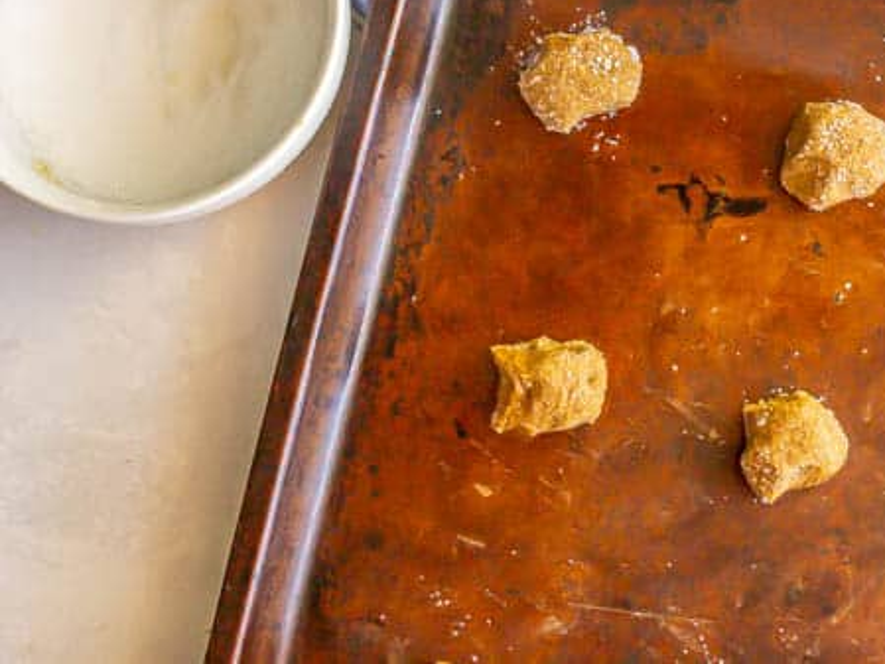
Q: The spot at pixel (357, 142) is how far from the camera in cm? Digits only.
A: 53.1
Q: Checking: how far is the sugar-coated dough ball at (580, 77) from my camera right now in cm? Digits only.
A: 54.1
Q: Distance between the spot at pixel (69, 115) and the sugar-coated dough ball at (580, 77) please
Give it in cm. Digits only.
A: 15.3
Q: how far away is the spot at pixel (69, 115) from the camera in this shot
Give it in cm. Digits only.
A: 55.9
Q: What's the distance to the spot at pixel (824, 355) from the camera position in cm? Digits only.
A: 55.9
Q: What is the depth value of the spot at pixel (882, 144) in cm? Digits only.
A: 55.0
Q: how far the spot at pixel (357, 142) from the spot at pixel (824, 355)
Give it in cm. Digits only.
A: 14.9
